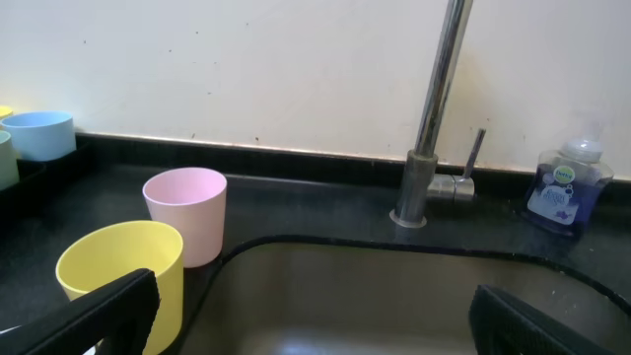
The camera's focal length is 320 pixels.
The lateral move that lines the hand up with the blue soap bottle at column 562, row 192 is 11.1 in to the right.
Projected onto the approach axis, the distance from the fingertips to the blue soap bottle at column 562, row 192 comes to 10.5 in.
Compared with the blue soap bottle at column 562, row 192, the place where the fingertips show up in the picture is lower.
